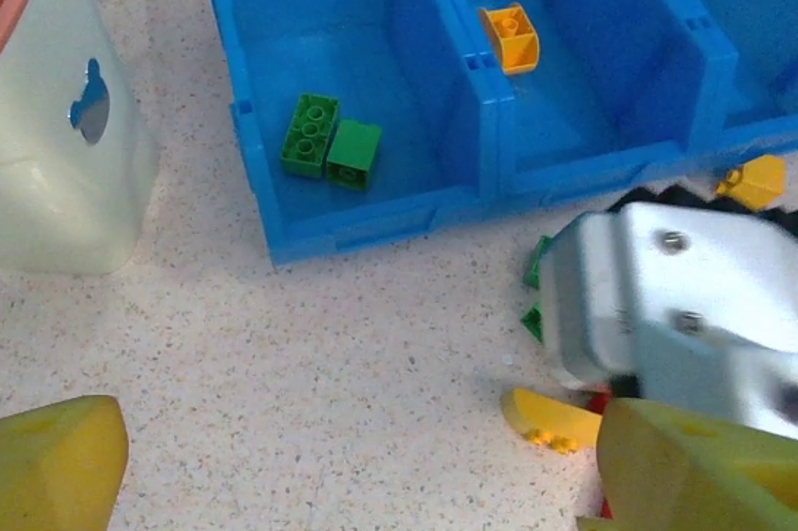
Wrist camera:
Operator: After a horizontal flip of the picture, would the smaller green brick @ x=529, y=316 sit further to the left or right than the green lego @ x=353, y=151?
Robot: left
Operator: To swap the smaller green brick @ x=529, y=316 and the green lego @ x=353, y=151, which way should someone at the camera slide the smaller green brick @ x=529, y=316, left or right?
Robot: left
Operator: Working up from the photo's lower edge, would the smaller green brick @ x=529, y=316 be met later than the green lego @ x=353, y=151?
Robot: no
